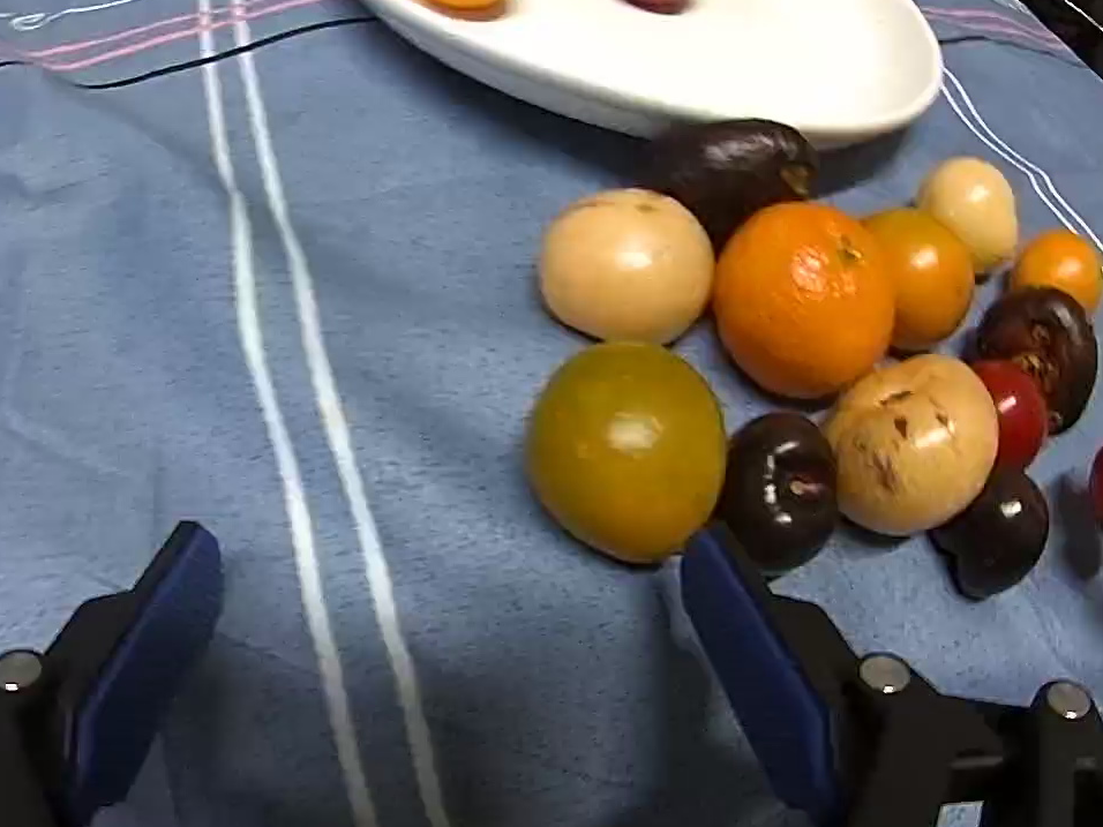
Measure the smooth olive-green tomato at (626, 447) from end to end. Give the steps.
True size ~ 3.9 cm
Opposite edges: (585, 545), (669, 349)
Apparent size = sqrt((669 - 585)**2 + (545 - 349)**2) = 213 px
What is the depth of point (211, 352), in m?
0.154
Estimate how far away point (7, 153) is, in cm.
18.4
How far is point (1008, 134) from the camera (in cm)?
24.1
